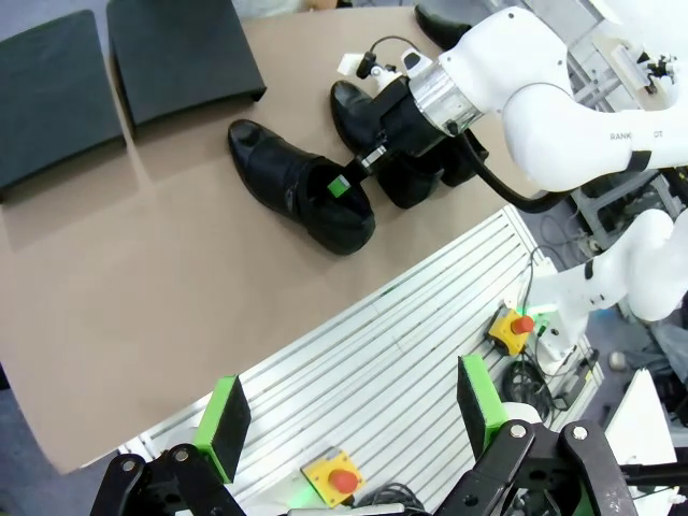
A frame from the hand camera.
How far away from the viewer does the spot at (170, 151) sit? Tell me briefly.
Around 54.0 cm.

How far away from the viewer does the spot at (333, 172) sit? Tell me briefly.
Around 53.7 cm.

How far away from the viewer does the spot at (611, 366) sit? Tell me briefly.
Around 210.7 cm.

How far away from the viewer does the spot at (571, 40) sit? Tell me briefly.
Around 290.3 cm.

